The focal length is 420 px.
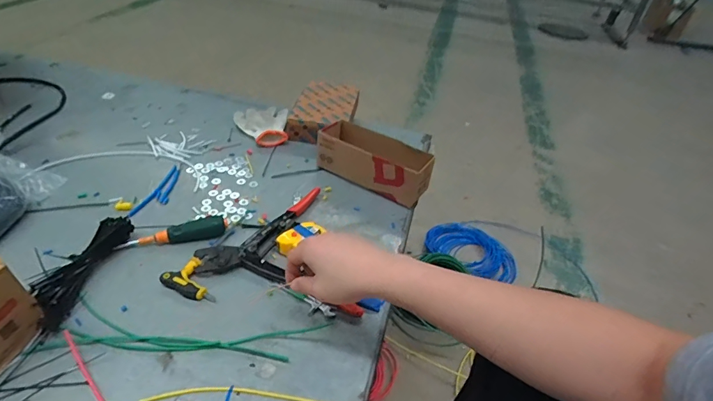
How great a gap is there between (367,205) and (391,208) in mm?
49

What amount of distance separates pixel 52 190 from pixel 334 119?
0.569 metres

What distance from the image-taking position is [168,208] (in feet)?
2.482

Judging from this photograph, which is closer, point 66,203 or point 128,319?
point 128,319

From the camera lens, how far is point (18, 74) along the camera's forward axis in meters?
1.157

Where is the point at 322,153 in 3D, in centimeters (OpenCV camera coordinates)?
(-7.0, -9.8, 87.9)

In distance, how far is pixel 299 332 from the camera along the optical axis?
1.882 feet

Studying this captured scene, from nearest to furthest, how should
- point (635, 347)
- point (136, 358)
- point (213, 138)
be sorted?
point (635, 347)
point (136, 358)
point (213, 138)

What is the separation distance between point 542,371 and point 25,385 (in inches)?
22.42

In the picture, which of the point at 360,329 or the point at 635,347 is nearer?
the point at 635,347

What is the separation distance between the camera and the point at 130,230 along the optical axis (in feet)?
2.252

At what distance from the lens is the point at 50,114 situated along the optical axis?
0.991m

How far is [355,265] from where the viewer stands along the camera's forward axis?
0.476 meters

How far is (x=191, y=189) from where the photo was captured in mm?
806

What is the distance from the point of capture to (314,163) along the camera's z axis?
90.8 cm

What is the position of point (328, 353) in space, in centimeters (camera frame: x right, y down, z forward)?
(-3.7, 20.0, 54.9)

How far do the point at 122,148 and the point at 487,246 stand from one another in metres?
1.131

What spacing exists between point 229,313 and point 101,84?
86.2 centimetres

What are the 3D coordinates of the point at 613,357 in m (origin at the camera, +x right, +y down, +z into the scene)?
(0.225, 0.138, 0.367)

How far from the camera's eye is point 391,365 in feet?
3.396

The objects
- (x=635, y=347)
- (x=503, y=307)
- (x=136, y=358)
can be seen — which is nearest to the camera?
(x=635, y=347)

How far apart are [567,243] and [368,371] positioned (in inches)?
49.28
